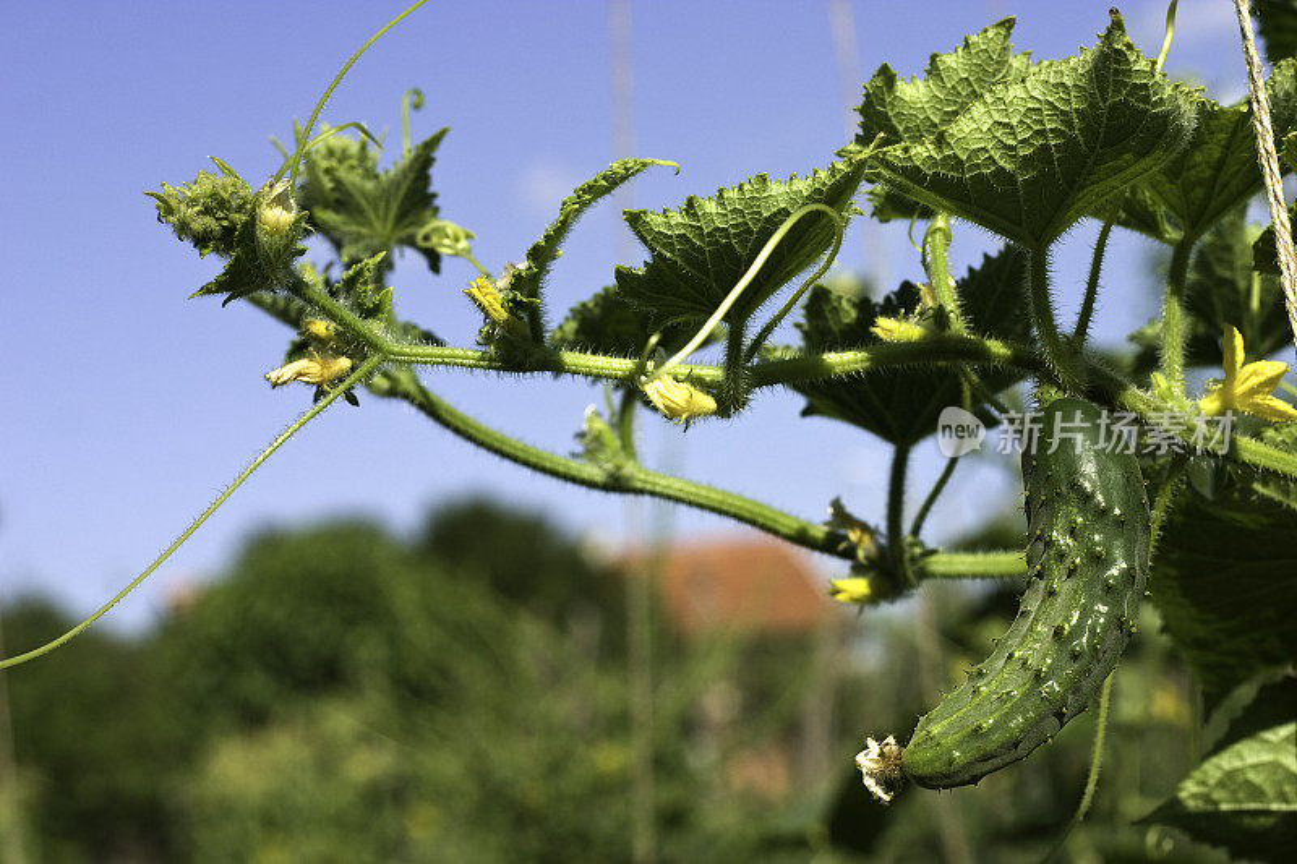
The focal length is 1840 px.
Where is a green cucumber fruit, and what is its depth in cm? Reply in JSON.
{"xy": [1051, 607], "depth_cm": 49.7}
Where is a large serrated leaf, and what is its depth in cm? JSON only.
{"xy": [1049, 141], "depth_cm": 50.1}
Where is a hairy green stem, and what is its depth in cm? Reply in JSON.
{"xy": [620, 477], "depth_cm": 52.7}
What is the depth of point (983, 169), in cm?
50.2
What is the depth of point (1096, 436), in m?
0.500
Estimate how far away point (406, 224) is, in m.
0.534
